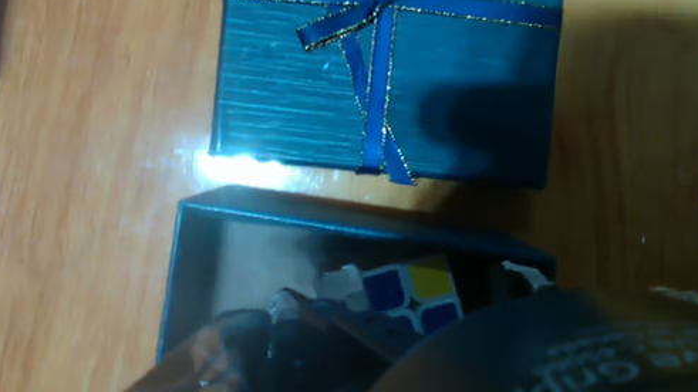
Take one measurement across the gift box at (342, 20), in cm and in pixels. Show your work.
Real size ~ 14.8 cm
Edges: (225, 11), (558, 37)
Size in the image = sqrt((558 - 225)**2 + (37 - 11)**2) = 334 px
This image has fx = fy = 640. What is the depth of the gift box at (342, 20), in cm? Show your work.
Distance = focal length * real size / size in the image = 640 * 14.8 / 334 = 28.4 cm
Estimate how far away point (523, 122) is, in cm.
28.6
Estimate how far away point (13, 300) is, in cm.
32.1
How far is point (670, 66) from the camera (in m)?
0.318
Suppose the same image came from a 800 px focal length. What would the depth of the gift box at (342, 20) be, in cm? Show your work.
Distance = focal length * real size / size in the image = 800 * 14.8 / 334 = 35.4 cm
